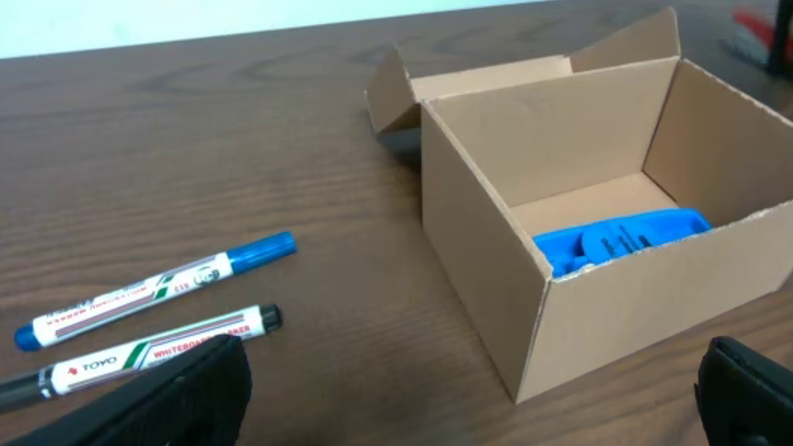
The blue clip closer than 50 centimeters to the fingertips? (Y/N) Y
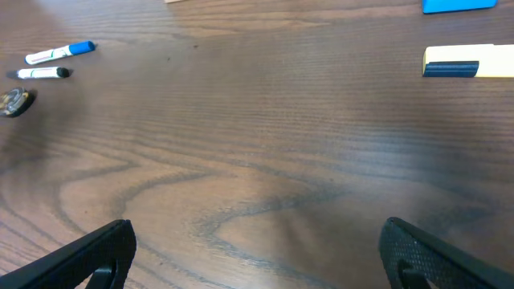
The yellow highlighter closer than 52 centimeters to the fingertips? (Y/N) Y
